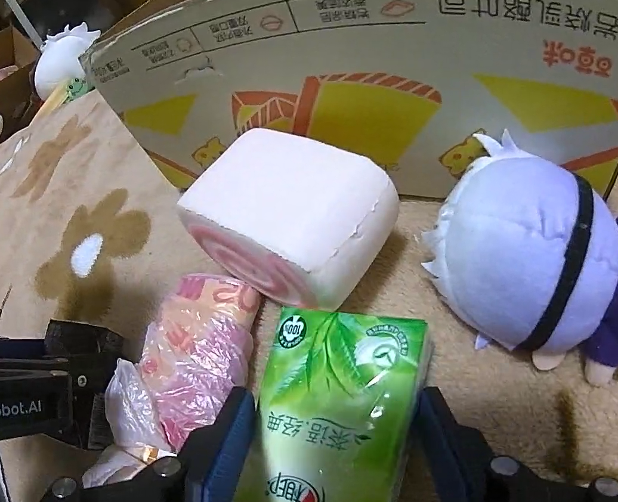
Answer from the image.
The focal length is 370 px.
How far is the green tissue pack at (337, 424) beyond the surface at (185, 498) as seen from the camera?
0.034 m

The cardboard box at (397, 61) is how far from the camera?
0.110 m

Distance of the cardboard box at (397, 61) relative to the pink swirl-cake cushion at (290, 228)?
0.068 m

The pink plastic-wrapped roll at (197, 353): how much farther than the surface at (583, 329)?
0.048 m

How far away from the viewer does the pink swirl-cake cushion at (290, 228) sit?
0.119 m

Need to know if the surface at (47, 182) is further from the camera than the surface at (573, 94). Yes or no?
yes

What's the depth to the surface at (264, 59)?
0.125 m

